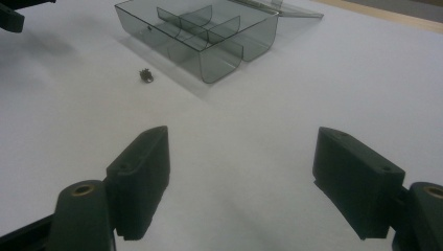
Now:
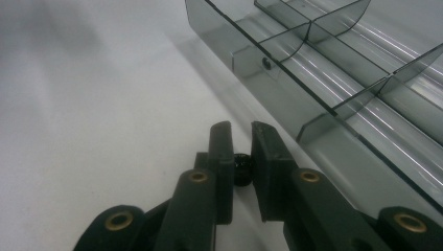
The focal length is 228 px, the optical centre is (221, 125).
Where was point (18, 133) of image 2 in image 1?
[36, 83]
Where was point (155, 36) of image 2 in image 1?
[105, 38]
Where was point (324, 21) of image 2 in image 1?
[188, 18]
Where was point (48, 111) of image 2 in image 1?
[50, 73]
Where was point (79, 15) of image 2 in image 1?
[58, 35]
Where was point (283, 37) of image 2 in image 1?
[167, 25]
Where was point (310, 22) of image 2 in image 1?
[179, 18]
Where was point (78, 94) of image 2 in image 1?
[66, 65]
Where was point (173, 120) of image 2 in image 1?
[118, 67]
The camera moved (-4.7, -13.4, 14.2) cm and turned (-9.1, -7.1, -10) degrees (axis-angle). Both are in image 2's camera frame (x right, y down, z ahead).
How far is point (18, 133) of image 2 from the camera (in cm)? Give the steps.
In image 1: (36, 83)
Lens distortion: small
Corrected for the turn = (36, 83) rotated by (9.1, 7.1, 10) degrees = (83, 21)
Parallax in y = 21 − 133 = -112 px
Pixels from centre = 21 − 125 = -104 px
Depth = (focal length × move down − pixels from centre × move ahead) ÷ parallax = (228 × (-13.4) − (-104) × 14.2) ÷ (-112) = (-3055.2 − (-1476.8)) ÷ (-112) = -1578.4 ÷ (-112) = 14.1 cm
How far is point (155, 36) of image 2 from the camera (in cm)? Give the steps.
In image 1: (105, 38)
Lens distortion: small
Corrected for the turn = (105, 38) rotated by (9.1, 7.1, 10) degrees = (151, -18)
Parallax in y = -18 − 36 = -54 px
Pixels from centre = -18 − 125 = -143 px
Depth = (focal length × move down − pixels from centre × move ahead) ÷ parallax = (228 × (-13.4) − (-143) × 14.2) ÷ (-54) = (-3055.2 − (-2030.6)) ÷ (-54) = -1024.6 ÷ (-54) = 19.0 cm
